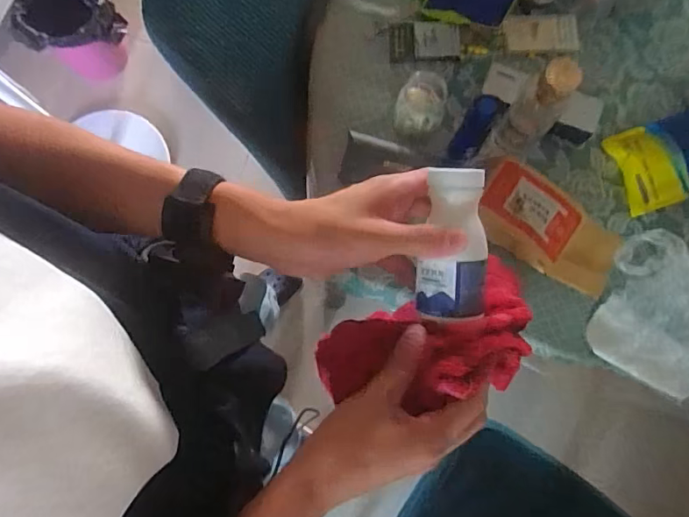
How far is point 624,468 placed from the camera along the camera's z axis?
52.14 inches

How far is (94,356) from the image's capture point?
26.8 cm

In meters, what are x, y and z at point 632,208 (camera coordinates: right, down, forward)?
(0.382, -0.067, 0.648)

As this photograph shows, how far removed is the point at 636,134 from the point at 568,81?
236 mm

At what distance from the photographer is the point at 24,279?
0.254m

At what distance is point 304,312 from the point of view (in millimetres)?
1309

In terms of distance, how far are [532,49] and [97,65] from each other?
1.376 metres

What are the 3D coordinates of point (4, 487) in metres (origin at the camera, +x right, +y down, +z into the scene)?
(-0.147, 0.099, 0.212)

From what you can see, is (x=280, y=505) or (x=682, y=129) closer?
(x=280, y=505)

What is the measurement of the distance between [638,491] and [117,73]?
197.1 centimetres

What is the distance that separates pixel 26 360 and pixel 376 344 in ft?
0.692

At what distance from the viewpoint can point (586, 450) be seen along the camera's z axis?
1.349 metres

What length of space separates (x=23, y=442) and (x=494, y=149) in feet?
2.037

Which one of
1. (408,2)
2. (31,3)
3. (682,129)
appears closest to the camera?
(682,129)

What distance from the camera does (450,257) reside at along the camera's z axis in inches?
12.99

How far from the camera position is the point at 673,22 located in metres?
0.721

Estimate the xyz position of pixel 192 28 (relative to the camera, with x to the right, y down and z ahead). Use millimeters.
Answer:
(-192, -291, 618)

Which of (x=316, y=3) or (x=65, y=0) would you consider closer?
(x=316, y=3)

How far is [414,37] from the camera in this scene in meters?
0.709

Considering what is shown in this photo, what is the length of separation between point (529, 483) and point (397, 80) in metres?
0.766

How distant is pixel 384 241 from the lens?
323 mm

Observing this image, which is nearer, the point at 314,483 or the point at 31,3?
the point at 314,483

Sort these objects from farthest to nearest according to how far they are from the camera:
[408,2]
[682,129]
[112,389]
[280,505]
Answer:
[408,2] → [682,129] → [280,505] → [112,389]
